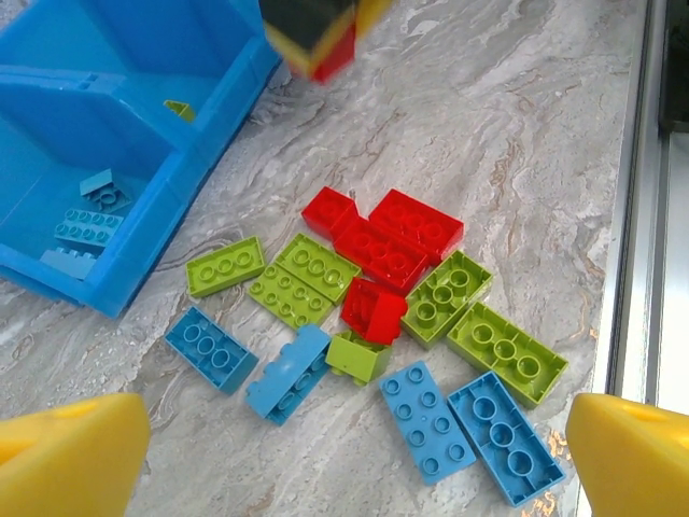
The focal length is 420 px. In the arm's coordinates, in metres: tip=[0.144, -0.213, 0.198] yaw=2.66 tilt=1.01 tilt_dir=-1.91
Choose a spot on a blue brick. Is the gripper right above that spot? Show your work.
Blue brick: at (436, 442)
Going straight down, the gripper lands at: (422, 477)
Offset right in the image ~ 0.009 m
Offset up in the image ~ 0.018 m
Image right, in the arm's axes = (cos(yaw), sin(yaw)) = (cos(2.66), sin(2.66)) = (-0.886, 0.463)
Image up, in the arm's axes = (-sin(yaw), cos(yaw)) = (-0.463, -0.886)
Move = offset right * image right + offset up * image up = 0.009 * (-0.886, 0.463) + 0.018 * (-0.463, -0.886) = (-0.016, -0.012) m
New position = tip + move = (0.144, -0.213) + (-0.016, -0.012) = (0.128, -0.225) m
Distance to move = sqrt((-0.016)**2 + (-0.012)**2) = 0.02000 m
Lined up (within 0.02 m)? 0.02000 >= 0.02, so no
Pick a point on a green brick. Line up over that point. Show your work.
Green brick: at (484, 338)
Going straight down, the gripper lands at: (422, 477)
Offset right in the image ~ 0.045 m
Offset up in the image ~ 0.080 m
Image right, in the arm's axes = (cos(yaw), sin(yaw)) = (cos(2.66), sin(2.66)) = (-0.886, 0.463)
Image up, in the arm's axes = (-sin(yaw), cos(yaw)) = (-0.463, -0.886)
Move = offset right * image right + offset up * image up = 0.045 * (-0.886, 0.463) + 0.080 * (-0.463, -0.886) = (-0.077, -0.050) m
New position = tip + move = (0.144, -0.213) + (-0.077, -0.050) = (0.067, -0.263) m
Distance to move = sqrt((-0.077)**2 + (-0.050)**2) = 0.092 m
Lined up to begin with (within 0.02 m)? 0.092 >= 0.02, so no
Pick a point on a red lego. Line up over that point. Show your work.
Red lego: at (424, 226)
Going straight down, the gripper lands at: (422, 477)
Offset right in the image ~ 0.015 m
Offset up in the image ~ 0.163 m
Image right, in the arm's axes = (cos(yaw), sin(yaw)) = (cos(2.66), sin(2.66)) = (-0.886, 0.463)
Image up, in the arm's axes = (-sin(yaw), cos(yaw)) = (-0.463, -0.886)
Move = offset right * image right + offset up * image up = 0.015 * (-0.886, 0.463) + 0.163 * (-0.463, -0.886) = (-0.089, -0.137) m
New position = tip + move = (0.144, -0.213) + (-0.089, -0.137) = (0.055, -0.350) m
Distance to move = sqrt((-0.089)**2 + (-0.137)**2) = 0.163 m
Lined up to begin with (within 0.02 m)? 0.163 >= 0.02, so no
